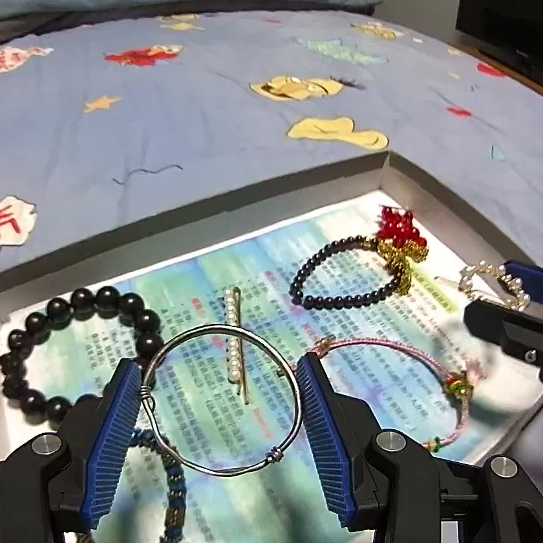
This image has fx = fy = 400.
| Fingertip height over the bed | 0.05 meters |
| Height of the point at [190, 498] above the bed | 0.00 meters |
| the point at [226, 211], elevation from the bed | 0.02 meters |
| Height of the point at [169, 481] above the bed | 0.00 meters |
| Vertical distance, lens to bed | 0.17 meters |
